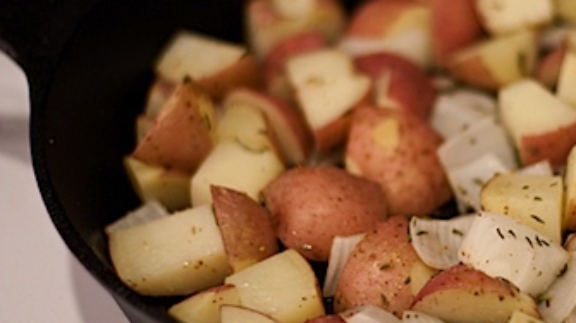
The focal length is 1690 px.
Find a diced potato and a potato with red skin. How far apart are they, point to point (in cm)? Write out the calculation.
Diced potato: pixel (171, 253), depth ≈ 55.5 cm
Potato with red skin: pixel (322, 208), depth ≈ 56.5 cm
Gap in the image plane ≈ 5.1 cm
Depth gap = 56.5 - 55.5 = 1.0 cm
Straight-line distance = √(gap in the image plane² + depth gap²) = √(5.1² + 1.0²) = 5.2 cm
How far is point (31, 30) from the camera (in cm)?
57.9
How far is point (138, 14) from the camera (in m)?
0.626
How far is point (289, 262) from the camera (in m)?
0.547
